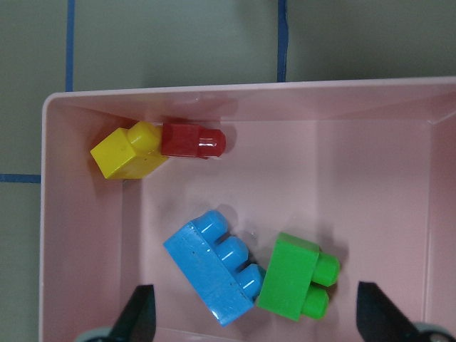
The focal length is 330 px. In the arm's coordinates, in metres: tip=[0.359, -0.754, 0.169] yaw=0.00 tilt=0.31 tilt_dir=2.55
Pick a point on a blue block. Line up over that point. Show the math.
Blue block: pixel (211, 263)
Where the gripper would land: (282, 245)
Error right in the image ~ -0.066 m
Error up in the image ~ -0.018 m
Image right, in the arm's axes = (cos(yaw), sin(yaw)) = (cos(0.00), sin(0.00)) = (1.000, 0.000)
Image up, in the arm's axes = (-sin(yaw), cos(yaw)) = (0.000, 1.000)
Move = error right * image right + error up * image up = -0.066 * (1.000, 0.000) + (-0.018) * (0.000, 1.000) = (-0.066, -0.018) m
Target = tip + move = (0.359, -0.754) + (-0.066, -0.018) = (0.293, -0.772) m
Distance to move = sqrt((-0.066)**2 + (-0.018)**2) = 0.068 m
Lined up to begin with (within 0.02 m)? 0.068 >= 0.02, so no
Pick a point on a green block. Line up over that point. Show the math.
Green block: pixel (288, 293)
Where the gripper would land: (282, 245)
Error right in the image ~ 0.004 m
Error up in the image ~ -0.042 m
Image right, in the arm's axes = (cos(yaw), sin(yaw)) = (cos(0.00), sin(0.00)) = (1.000, 0.000)
Image up, in the arm's axes = (-sin(yaw), cos(yaw)) = (0.000, 1.000)
Move = error right * image right + error up * image up = 0.004 * (1.000, 0.000) + (-0.042) * (0.000, 1.000) = (0.004, -0.042) m
Target = tip + move = (0.359, -0.754) + (0.004, -0.042) = (0.363, -0.796) m
Distance to move = sqrt(0.004**2 + (-0.042)**2) = 0.042 m
Lined up to begin with (within 0.02 m)? 0.042 >= 0.02, so no
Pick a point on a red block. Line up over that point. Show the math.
Red block: pixel (182, 139)
Where the gripper would land: (282, 245)
Error right in the image ~ -0.089 m
Error up in the image ~ 0.097 m
Image right, in the arm's axes = (cos(yaw), sin(yaw)) = (cos(0.00), sin(0.00)) = (1.000, 0.000)
Image up, in the arm's axes = (-sin(yaw), cos(yaw)) = (0.000, 1.000)
Move = error right * image right + error up * image up = -0.089 * (1.000, 0.000) + 0.097 * (0.000, 1.000) = (-0.089, 0.097) m
Target = tip + move = (0.359, -0.754) + (-0.089, 0.097) = (0.270, -0.657) m
Distance to move = sqrt((-0.089)**2 + 0.097**2) = 0.132 m
Lined up to begin with (within 0.02 m)? 0.132 >= 0.02, so no
